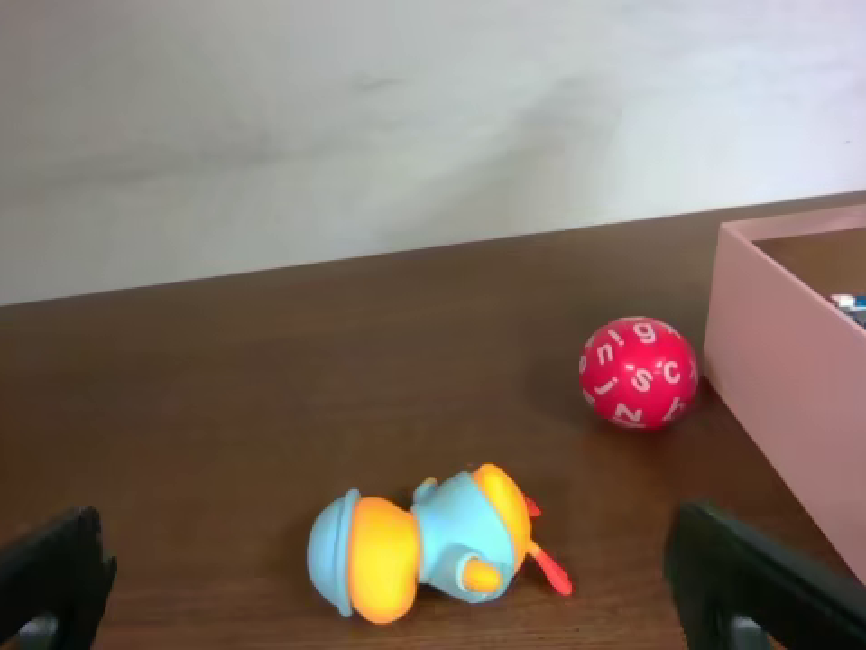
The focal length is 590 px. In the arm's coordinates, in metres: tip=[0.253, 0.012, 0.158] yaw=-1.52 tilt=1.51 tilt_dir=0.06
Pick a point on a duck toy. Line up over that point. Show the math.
Duck toy: pixel (453, 544)
Going straight down, the gripper lands: below the picture
Error right in the picture ≈ 0.008 m
Error up in the picture ≈ 0.104 m
Picture right, in the arm's axes = (cos(yaw), sin(yaw)) = (cos(-1.52), sin(-1.52)) = (0.051, -0.999)
Picture up, in the arm's axes = (-sin(yaw), cos(yaw)) = (0.999, 0.051)
Move = error right × picture right + error up × picture up = 0.008 × (0.051, -0.999) + 0.104 × (0.999, 0.051) = (0.104, -0.003) m
Target = tip + move = (0.253, 0.012) + (0.104, -0.003) = (0.357, 0.009) m
Distance to move = √(0.104² + (-0.003)²) = 0.104 m
Lined up to begin with (within 0.02 m)? 0.104 ≥ 0.02, so no
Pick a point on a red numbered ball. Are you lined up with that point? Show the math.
Red numbered ball: pixel (637, 360)
Going straight down, the gripper lands: below the picture
Error right in the picture ≈ 0.118 m
Error up in the picture ≈ 0.202 m
Picture right, in the arm's axes = (cos(yaw), sin(yaw)) = (cos(-1.52), sin(-1.52)) = (0.051, -0.999)
Picture up, in the arm's axes = (-sin(yaw), cos(yaw)) = (0.999, 0.051)
Move = error right × picture right + error up × picture up = 0.118 × (0.051, -0.999) + 0.202 × (0.999, 0.051) = (0.208, -0.108) m
Target = tip + move = (0.253, 0.012) + (0.208, -0.108) = (0.461, -0.096) m
Distance to move = √(0.208² + (-0.108)²) = 0.234 m
Lined up (within 0.02 m)? 0.234 ≥ 0.02, so no
